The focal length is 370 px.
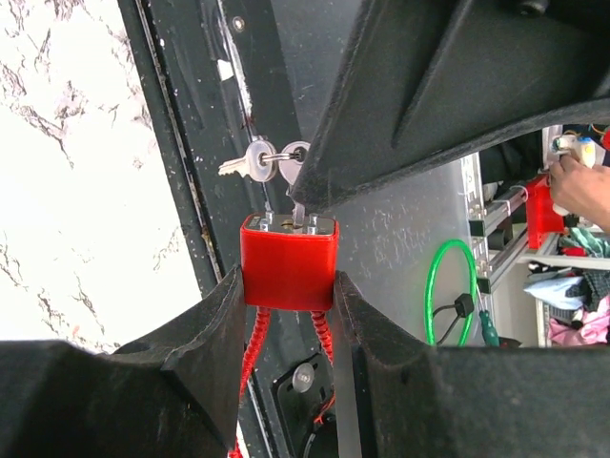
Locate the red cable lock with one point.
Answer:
(289, 262)

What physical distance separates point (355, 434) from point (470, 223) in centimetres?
68.0

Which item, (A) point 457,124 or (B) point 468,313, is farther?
(B) point 468,313

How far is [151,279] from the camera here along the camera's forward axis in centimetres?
27.7

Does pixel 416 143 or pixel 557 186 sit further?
pixel 557 186

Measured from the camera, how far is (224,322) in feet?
0.307

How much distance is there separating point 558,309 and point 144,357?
209.8cm

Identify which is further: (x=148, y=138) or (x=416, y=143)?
(x=148, y=138)

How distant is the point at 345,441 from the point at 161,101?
0.891 ft

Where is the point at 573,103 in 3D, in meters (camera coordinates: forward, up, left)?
(0.093, 0.033, -0.067)

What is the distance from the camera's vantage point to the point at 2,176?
8.42 inches

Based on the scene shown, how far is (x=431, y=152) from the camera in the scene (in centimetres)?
10.9

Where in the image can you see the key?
[297,212]

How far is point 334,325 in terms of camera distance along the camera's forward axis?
0.123 m

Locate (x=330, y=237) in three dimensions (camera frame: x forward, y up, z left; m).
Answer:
(0.122, -0.001, -0.007)

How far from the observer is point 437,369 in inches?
1.45

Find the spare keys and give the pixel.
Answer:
(250, 162)

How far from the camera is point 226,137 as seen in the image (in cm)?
32.1

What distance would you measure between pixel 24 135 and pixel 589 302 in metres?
2.002

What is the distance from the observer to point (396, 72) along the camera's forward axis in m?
0.104
